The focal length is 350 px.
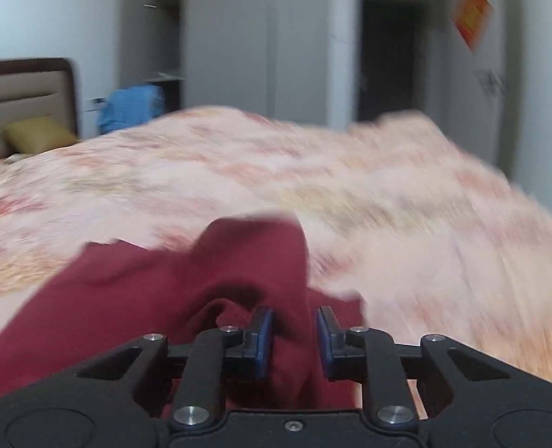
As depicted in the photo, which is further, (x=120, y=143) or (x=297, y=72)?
(x=297, y=72)

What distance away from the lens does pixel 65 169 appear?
33.82 inches

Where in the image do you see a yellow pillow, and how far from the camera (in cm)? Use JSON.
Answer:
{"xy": [39, 134], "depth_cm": 153.0}

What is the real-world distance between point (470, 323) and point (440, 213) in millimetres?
261

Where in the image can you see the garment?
(151, 283)

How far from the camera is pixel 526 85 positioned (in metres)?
1.827

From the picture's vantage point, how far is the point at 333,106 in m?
2.770

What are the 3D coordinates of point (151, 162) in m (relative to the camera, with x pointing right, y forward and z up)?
(-0.341, 0.902, 0.169)

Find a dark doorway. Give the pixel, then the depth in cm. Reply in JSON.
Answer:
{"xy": [388, 50], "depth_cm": 378.3}

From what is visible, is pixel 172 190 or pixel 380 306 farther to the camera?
pixel 172 190

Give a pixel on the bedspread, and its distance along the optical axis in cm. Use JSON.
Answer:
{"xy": [430, 237], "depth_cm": 42.3}

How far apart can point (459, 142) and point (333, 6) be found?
1.519 metres

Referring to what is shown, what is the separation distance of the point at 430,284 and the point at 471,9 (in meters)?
2.561

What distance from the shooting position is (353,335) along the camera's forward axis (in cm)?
9.9

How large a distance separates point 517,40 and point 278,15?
1940mm

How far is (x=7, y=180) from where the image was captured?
78.0 cm

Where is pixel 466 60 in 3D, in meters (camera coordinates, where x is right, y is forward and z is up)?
(1.390, 2.084, 1.225)

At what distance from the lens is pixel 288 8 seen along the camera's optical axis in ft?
8.293

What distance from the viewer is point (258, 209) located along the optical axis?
1.766 ft

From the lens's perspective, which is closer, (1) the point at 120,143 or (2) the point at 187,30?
(1) the point at 120,143

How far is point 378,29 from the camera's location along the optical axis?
12.118ft
